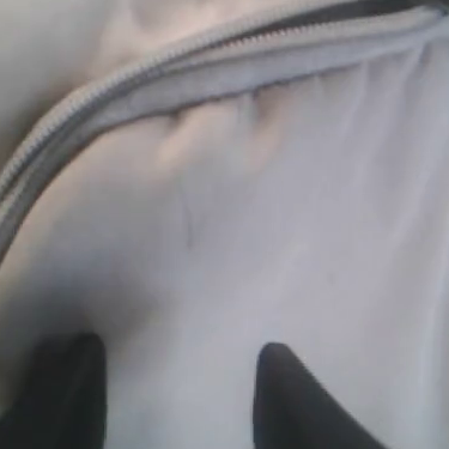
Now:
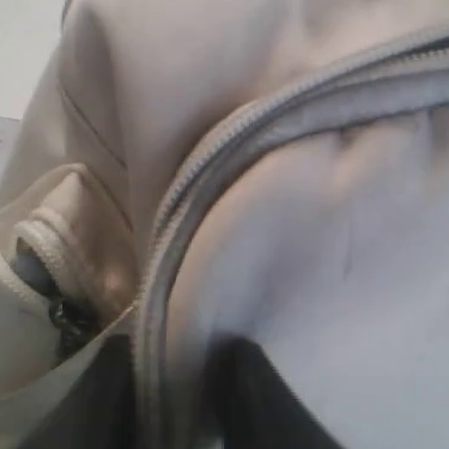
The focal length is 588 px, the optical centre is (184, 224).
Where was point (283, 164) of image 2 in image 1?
[115, 144]
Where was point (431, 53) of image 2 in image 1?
[246, 40]
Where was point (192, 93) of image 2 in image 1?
[26, 79]
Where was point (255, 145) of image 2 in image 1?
[88, 128]
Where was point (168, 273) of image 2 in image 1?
out of view
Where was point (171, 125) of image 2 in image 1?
[6, 109]
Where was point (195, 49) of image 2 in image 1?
[28, 36]
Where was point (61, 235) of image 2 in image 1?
out of view
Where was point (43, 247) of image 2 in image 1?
out of view
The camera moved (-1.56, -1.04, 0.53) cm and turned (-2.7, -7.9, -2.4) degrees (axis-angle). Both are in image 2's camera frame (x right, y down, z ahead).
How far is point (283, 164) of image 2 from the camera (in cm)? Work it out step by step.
In image 1: (115, 144)
Lens distortion: small
Without the rotation = (115, 144) rotated by (2.7, 7.9, 2.4) degrees = (200, 115)
Shift in x = 200 - 283 = -83 px
Pixels from centre = 200 - 184 = 16 px
Depth = (focal length * move right - pixels from centre * move ahead) / shift = (588 * (-1.56) - 16 * 0.53) / (-83) = (-917.28 - 8.48) / (-83) = -925.76 / (-83) = 11.2 cm
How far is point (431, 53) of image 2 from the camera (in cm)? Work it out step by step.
In image 1: (246, 40)
Lens distortion: small
Without the rotation = (246, 40) rotated by (2.7, 7.9, 2.4) degrees = (340, 9)
Shift in x = 340 - 431 = -91 px
Pixels from centre = 340 - 184 = 156 px
Depth = (focal length * move right - pixels from centre * move ahead) / shift = (588 * (-1.56) - 156 * 0.53) / (-91) = (-917.28 - 82.68) / (-91) = -999.96 / (-91) = 11.0 cm
